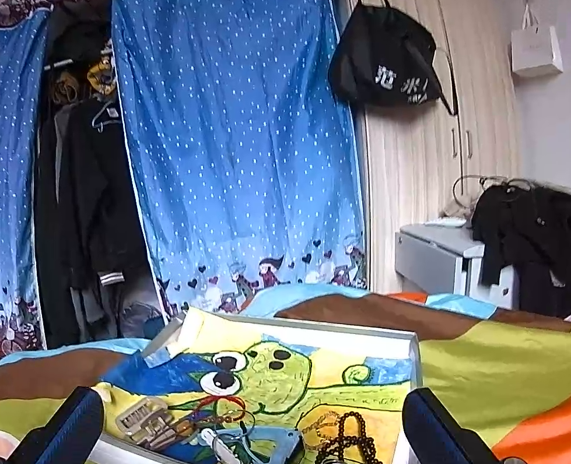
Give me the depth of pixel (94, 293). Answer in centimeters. 107.5 cm
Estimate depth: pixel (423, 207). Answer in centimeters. 113.9 cm
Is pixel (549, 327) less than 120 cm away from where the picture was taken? yes
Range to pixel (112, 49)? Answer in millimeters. 925 mm
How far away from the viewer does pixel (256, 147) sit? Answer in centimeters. 102.7 cm
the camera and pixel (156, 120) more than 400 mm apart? yes
